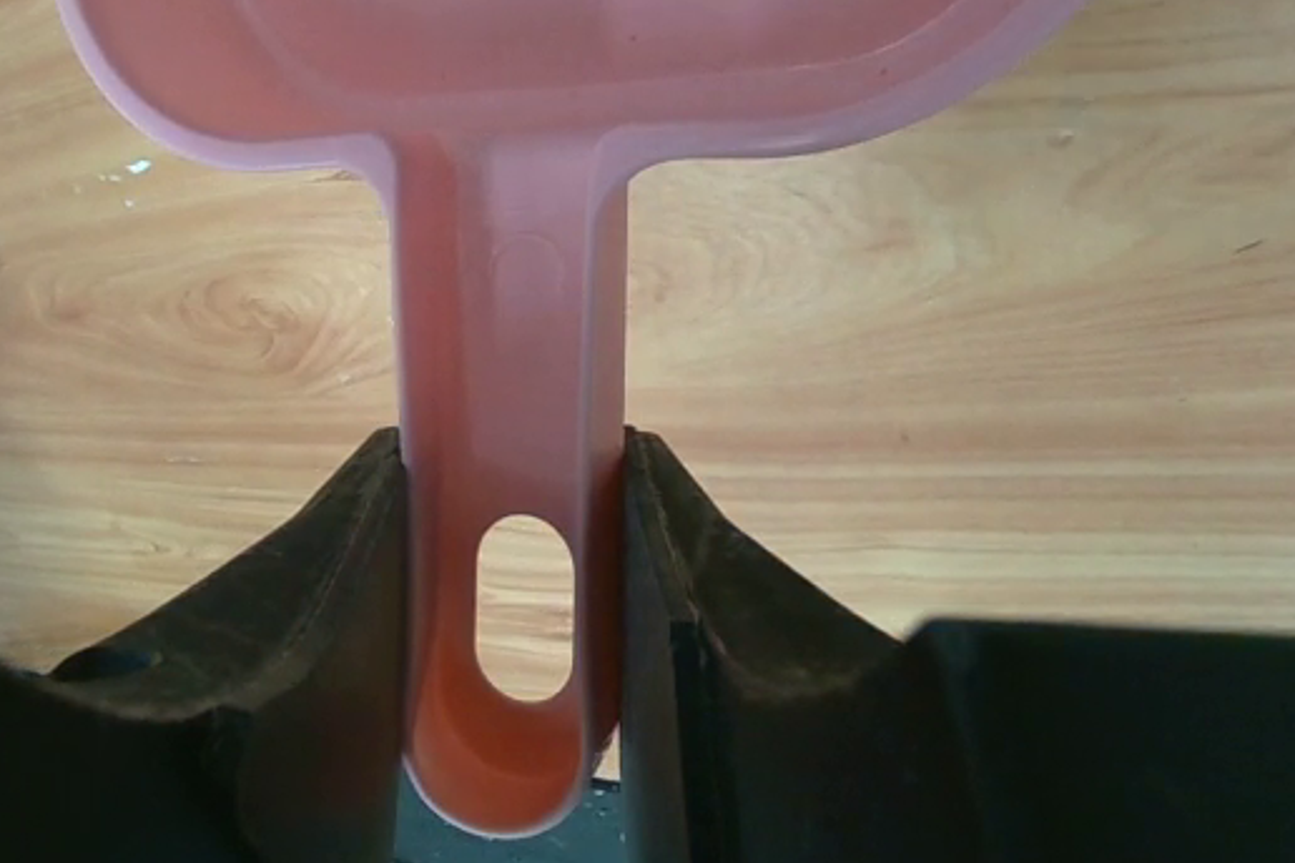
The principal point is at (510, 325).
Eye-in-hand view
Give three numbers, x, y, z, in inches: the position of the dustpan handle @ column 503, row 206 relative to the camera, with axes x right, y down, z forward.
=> 0.0, -0.5, 4.7
